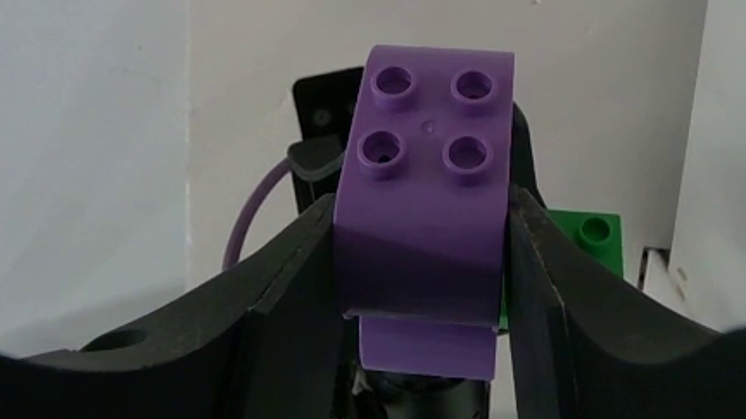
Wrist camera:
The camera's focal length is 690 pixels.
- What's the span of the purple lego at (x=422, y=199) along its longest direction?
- Approximately 7.3 centimetres
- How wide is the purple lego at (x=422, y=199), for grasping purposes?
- Approximately 3.1 centimetres
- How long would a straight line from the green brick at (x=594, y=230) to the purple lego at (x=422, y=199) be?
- Approximately 4.3 centimetres
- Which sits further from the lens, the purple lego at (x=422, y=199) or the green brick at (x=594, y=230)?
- The green brick
